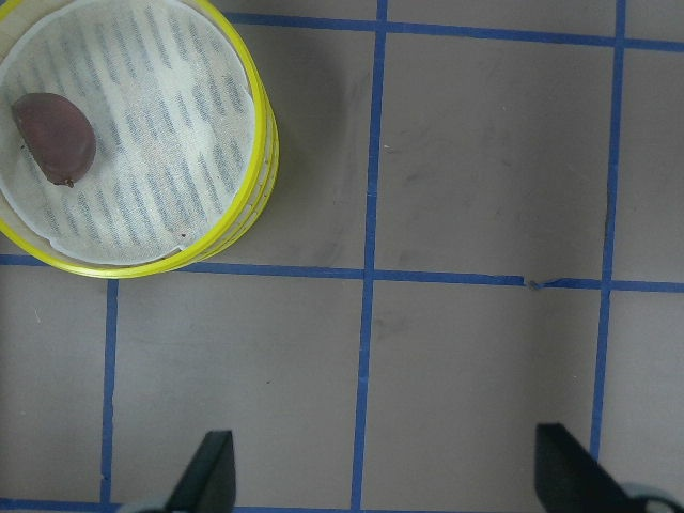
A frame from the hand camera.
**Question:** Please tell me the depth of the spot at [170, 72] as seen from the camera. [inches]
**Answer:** 15.0 in.

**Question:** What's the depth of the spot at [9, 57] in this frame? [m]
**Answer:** 0.361 m.

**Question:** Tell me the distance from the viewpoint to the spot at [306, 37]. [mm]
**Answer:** 466 mm.

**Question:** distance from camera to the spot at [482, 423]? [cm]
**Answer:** 48.8 cm.

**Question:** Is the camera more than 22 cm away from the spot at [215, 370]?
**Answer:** Yes.

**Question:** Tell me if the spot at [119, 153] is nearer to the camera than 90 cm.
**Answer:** Yes.

